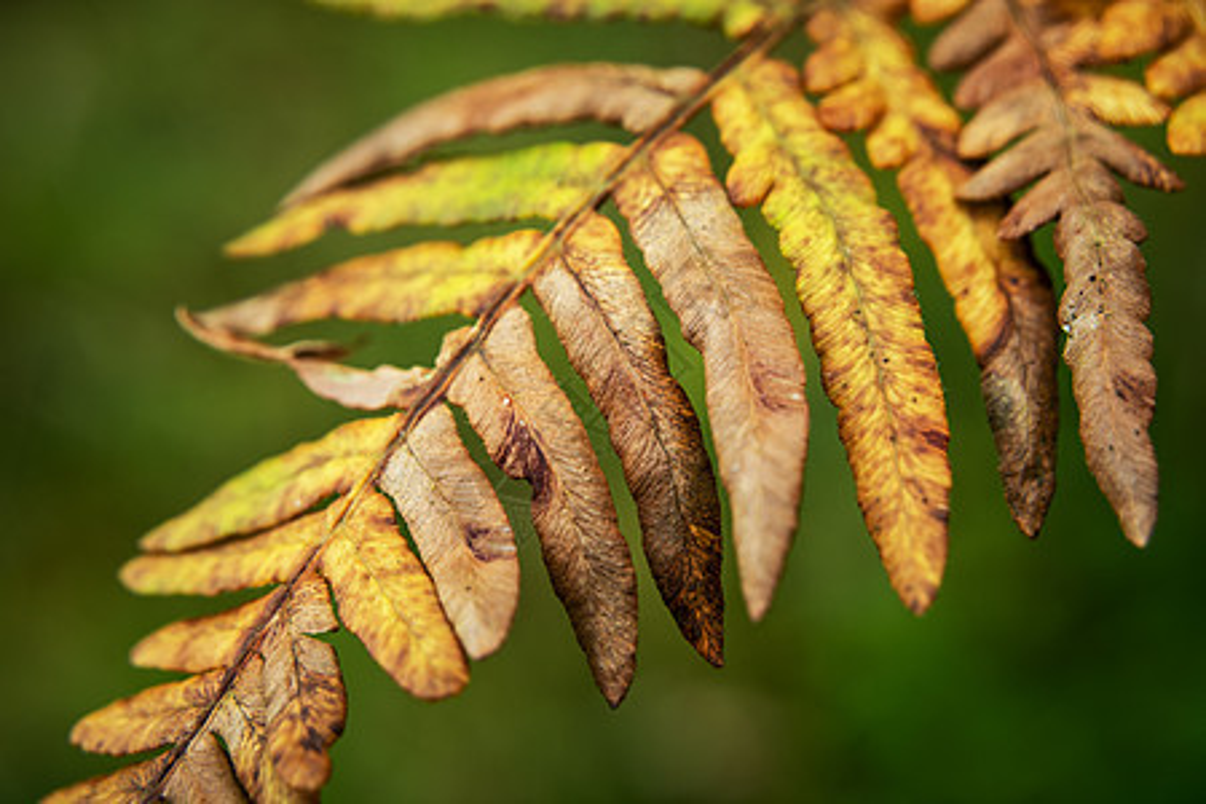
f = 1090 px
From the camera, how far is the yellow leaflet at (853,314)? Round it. 6 cm.
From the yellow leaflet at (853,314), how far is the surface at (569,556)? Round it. 2 cm.
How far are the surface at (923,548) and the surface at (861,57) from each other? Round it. 3 cm.
